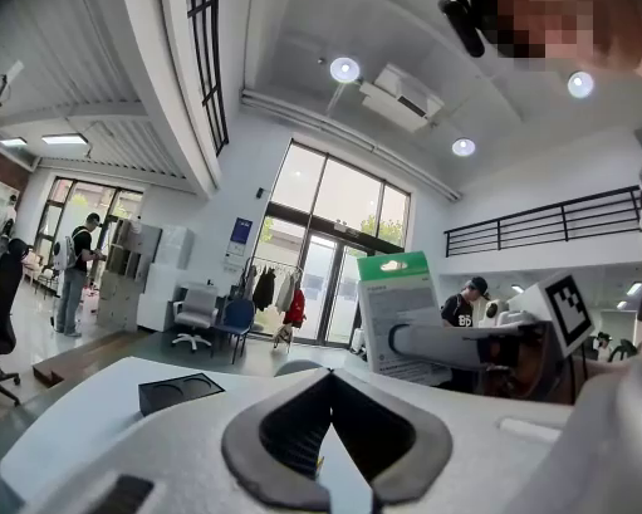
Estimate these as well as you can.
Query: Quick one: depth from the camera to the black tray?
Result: 0.34 meters
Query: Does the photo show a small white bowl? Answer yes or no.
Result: no
